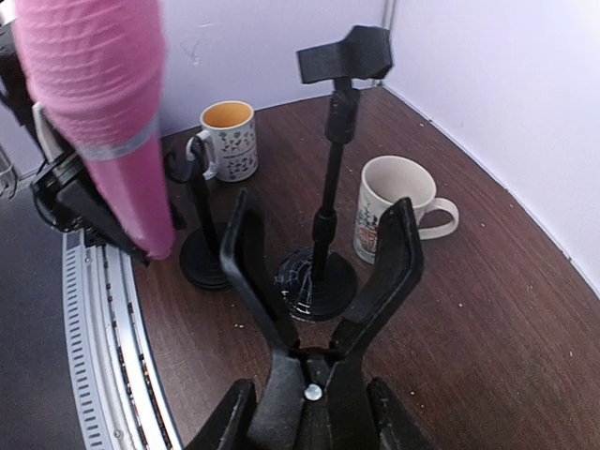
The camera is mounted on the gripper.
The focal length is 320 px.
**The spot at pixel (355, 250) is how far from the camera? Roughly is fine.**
464 mm.

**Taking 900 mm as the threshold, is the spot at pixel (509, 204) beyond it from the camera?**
Nope.

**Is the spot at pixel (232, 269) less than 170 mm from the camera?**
Yep.

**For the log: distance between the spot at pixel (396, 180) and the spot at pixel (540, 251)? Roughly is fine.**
341 mm.

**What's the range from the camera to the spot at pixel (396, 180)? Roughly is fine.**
417 mm.

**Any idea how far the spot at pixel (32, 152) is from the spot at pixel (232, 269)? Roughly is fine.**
767 mm.

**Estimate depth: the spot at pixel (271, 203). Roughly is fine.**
524 mm.

